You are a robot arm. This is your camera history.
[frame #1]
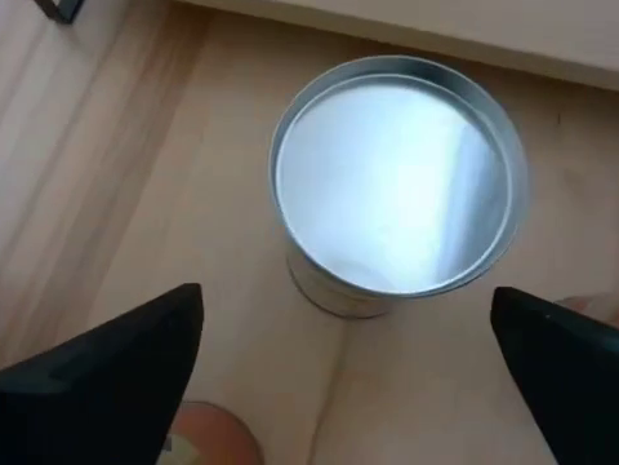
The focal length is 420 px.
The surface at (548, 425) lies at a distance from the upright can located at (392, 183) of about 6.6 cm.
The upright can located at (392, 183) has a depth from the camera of 11.2 cm.
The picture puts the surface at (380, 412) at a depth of 18.2 cm.
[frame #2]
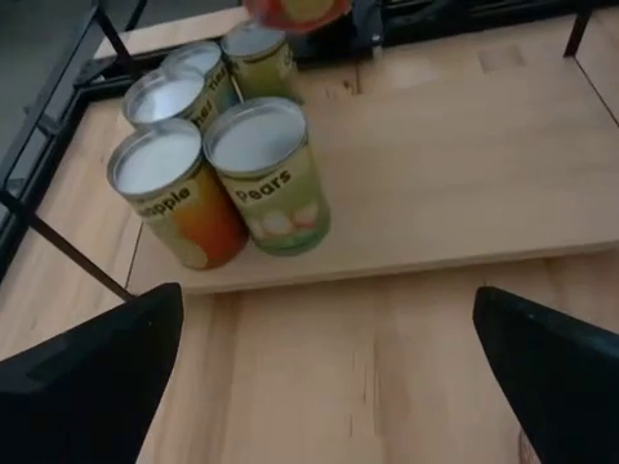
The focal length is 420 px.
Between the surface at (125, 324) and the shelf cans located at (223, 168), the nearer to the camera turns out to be the surface at (125, 324).
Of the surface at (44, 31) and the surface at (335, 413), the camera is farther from the surface at (44, 31).
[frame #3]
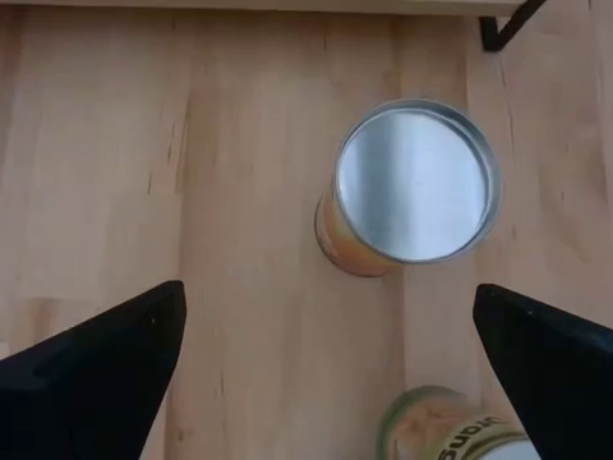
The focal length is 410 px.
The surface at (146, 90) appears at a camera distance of 26.6 cm.
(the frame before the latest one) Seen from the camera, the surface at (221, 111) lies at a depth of 34.4 cm.
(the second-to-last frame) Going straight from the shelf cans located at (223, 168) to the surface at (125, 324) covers 18.8 cm.
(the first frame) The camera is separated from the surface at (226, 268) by 19.9 cm.
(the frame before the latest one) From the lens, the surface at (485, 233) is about 30.2 cm away.
